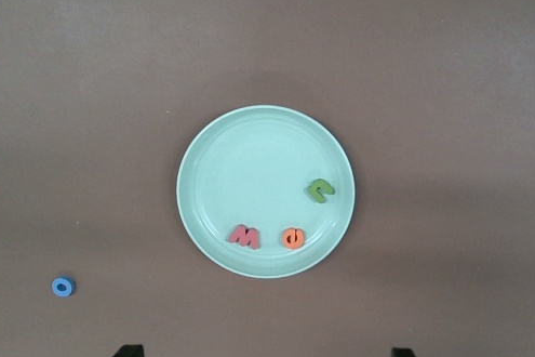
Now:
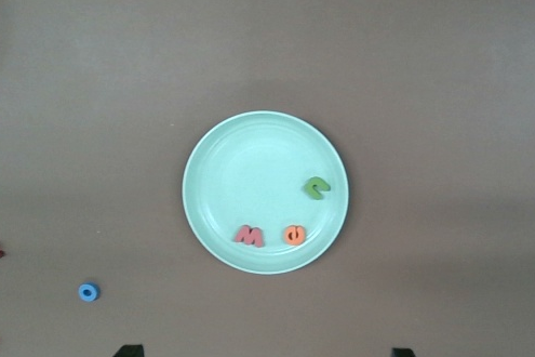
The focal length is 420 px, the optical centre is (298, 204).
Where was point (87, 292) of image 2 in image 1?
[61, 287]
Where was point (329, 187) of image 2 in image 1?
[333, 191]
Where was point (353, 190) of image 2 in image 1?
[359, 196]
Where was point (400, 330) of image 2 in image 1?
[393, 339]
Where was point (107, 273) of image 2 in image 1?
[85, 267]
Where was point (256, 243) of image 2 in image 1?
[252, 245]
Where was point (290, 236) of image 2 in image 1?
[288, 239]
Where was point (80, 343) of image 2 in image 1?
[50, 341]
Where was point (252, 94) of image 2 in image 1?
[259, 86]
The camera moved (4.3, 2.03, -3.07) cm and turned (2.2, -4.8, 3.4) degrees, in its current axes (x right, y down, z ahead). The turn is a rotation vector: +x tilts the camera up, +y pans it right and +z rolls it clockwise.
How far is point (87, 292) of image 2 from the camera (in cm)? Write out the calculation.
Same point in image 1: (61, 287)
Lens distortion: small
Corrected for the turn = (61, 287) rotated by (-2.2, 4.8, -3.4) degrees = (109, 313)
Disparity in x = 109 − 87 = 22 px
Pixels from centre = 109 − 298 = -189 px
Depth = (focal length × move right − pixels from centre × move ahead) ÷ disparity = (420 × 4.3 − (-189) × (-3.07)) ÷ 22 = (1806 − 580.23) ÷ 22 = 1225.77 ÷ 22 = 55.7 cm
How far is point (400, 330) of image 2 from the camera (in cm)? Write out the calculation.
Same point in image 1: (393, 339)
Lens distortion: small
Corrected for the turn = (393, 339) rotated by (-2.2, 4.8, -3.4) degrees = (441, 353)
Disparity in x = 441 − 400 = 41 px
Pixels from centre = 441 − 298 = 143 px
Depth = (focal length × move right − pixels from centre × move ahead) ÷ disparity = (420 × 4.3 − 143 × (-3.07)) ÷ 41 = (1806 − (-439.01)) ÷ 41 = 2245.01 ÷ 41 = 54.8 cm
